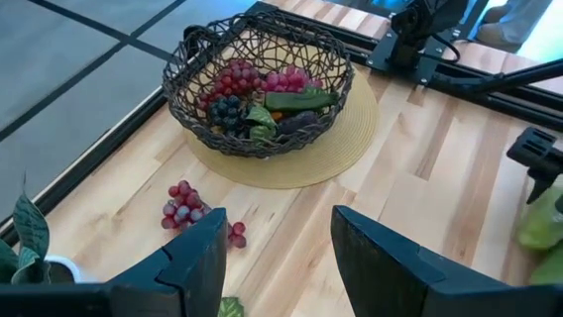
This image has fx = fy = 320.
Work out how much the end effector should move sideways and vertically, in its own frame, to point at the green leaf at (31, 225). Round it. Go 23 centimeters left and 11 centimeters down.
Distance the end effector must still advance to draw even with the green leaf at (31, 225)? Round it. Close to 18 centimeters.
